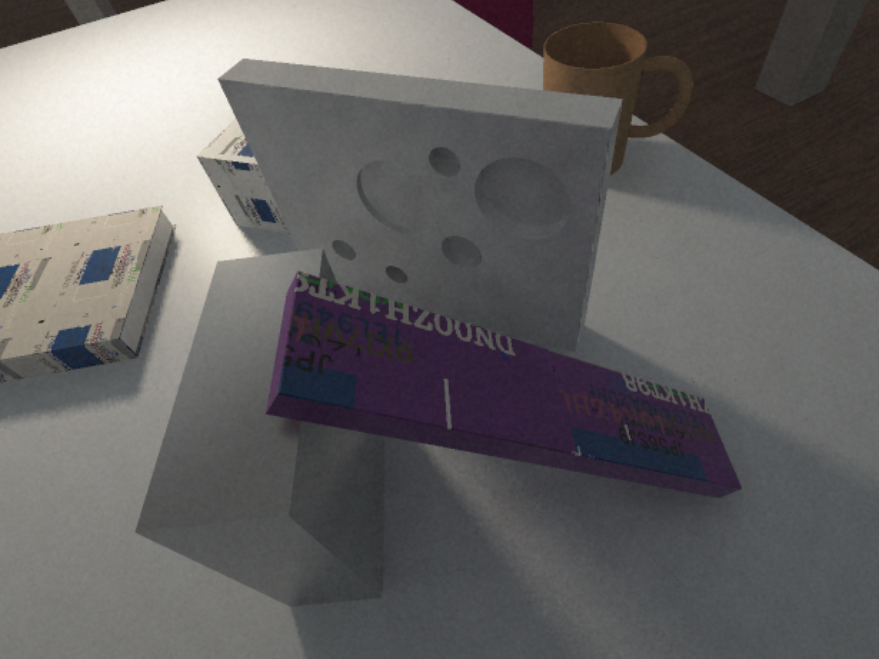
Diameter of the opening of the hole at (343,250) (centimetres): 1.8
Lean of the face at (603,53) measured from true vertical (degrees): 1
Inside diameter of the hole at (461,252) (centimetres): 2.5
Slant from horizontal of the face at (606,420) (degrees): 37
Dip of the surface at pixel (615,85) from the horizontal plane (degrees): 89
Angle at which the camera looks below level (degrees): 53
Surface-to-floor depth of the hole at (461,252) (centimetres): 1.0
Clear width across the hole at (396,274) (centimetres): 1.6
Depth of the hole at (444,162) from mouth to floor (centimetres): 1.1
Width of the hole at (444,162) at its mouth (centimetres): 1.7
